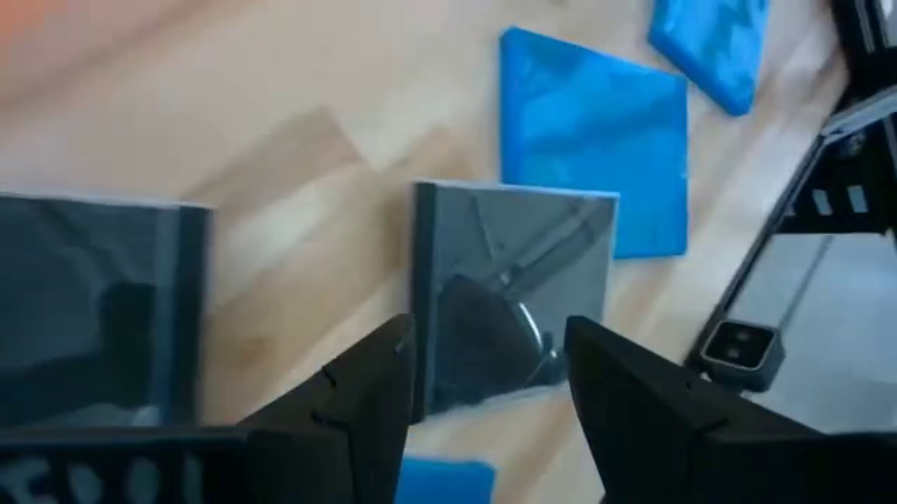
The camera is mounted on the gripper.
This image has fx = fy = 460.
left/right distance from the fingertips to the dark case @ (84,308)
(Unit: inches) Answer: left: 5.7 inches
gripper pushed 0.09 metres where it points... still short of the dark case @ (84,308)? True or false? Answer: false
